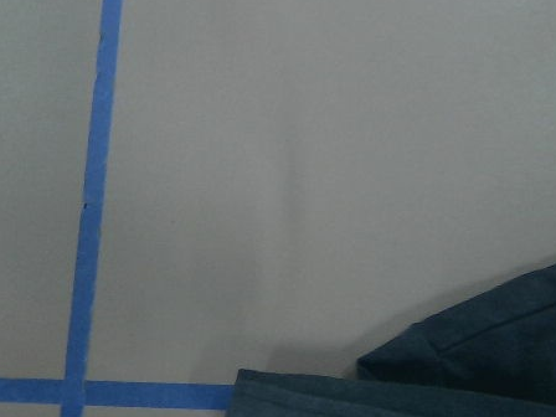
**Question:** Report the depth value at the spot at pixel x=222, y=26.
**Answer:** Depth: 274mm.

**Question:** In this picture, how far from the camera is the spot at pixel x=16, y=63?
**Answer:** About 277mm from the camera.

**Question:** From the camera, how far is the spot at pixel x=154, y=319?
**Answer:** Looks like 248mm.

